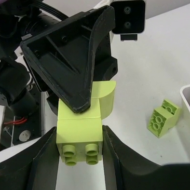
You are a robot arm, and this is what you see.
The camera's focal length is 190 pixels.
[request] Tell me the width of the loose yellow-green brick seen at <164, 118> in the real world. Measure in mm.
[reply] 49 mm.
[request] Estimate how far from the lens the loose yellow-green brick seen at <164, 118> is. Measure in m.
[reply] 0.328 m.
